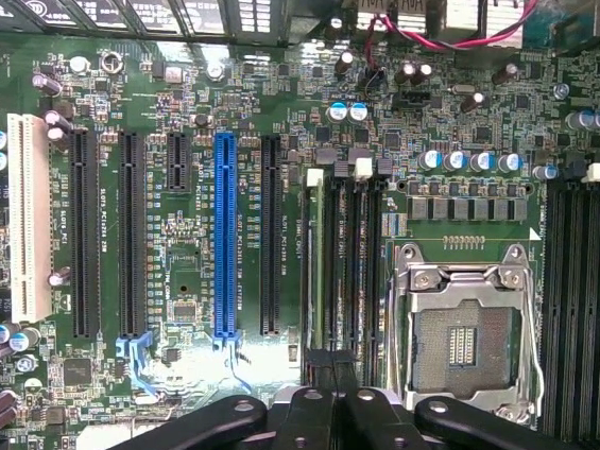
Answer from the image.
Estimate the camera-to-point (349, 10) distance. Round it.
0.19 metres
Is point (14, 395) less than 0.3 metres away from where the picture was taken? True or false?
True
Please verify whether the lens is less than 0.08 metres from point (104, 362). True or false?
False
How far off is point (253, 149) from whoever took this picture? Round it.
0.20 metres
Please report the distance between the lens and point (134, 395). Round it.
0.19 metres
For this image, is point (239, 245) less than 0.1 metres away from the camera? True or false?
False
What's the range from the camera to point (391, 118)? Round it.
0.20 metres
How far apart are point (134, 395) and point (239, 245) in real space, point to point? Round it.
0.08 metres
